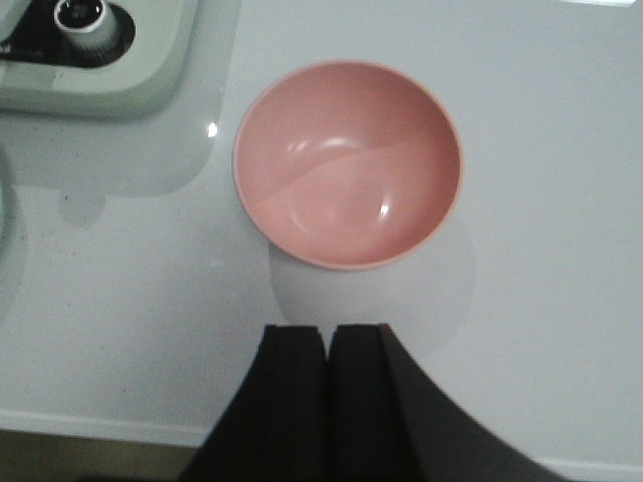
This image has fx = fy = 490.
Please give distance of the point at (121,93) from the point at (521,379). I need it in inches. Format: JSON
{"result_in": 11.9}
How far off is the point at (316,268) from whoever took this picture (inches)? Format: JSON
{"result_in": 12.9}
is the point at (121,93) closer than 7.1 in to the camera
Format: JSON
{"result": false}
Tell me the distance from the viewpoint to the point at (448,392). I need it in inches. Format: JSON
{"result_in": 11.9}
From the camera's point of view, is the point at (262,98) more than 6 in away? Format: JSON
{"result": true}
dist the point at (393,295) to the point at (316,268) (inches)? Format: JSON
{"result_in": 2.1}
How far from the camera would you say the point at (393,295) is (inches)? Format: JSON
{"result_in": 12.7}
